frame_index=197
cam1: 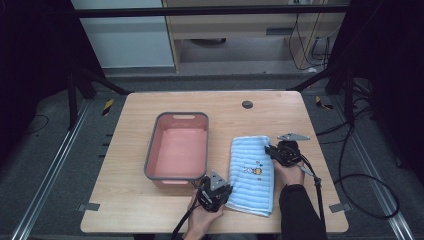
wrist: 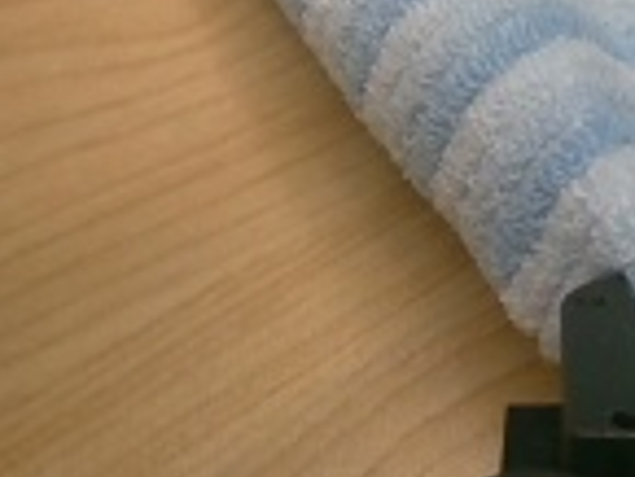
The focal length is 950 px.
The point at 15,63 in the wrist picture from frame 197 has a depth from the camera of 6.8 in.
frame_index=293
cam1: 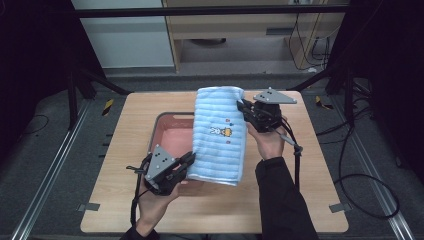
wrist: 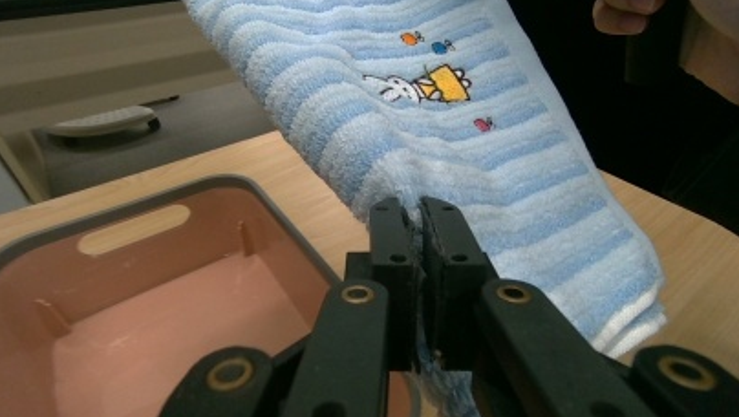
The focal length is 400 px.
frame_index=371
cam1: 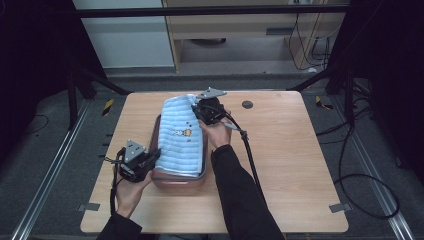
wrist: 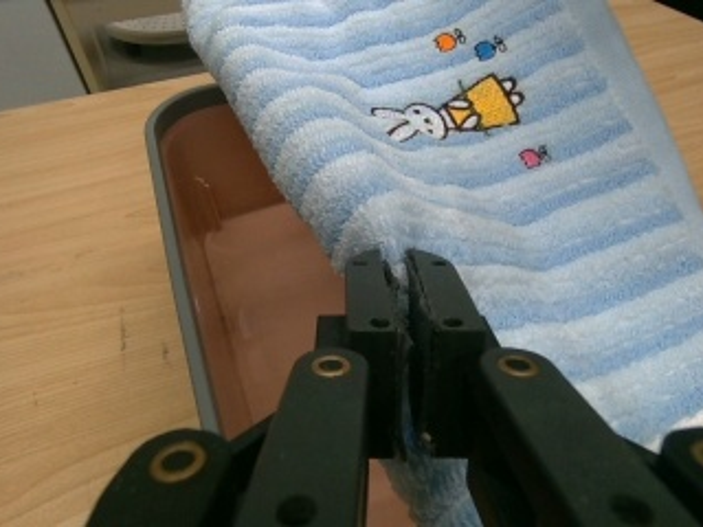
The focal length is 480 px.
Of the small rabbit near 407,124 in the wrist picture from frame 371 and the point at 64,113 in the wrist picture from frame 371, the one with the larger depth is the point at 64,113 in the wrist picture from frame 371.
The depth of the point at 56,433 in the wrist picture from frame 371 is 8.7 in.
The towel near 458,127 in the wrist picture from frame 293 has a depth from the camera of 6.9 in.
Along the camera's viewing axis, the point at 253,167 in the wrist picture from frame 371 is 11.8 in out.
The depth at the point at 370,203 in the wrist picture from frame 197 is 5.9 in.
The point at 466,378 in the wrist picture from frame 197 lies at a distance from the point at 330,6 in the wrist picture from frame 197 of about 2.2 in.
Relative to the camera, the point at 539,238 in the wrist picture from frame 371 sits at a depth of 6.5 in.
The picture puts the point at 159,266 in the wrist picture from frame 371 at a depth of 11.4 in.
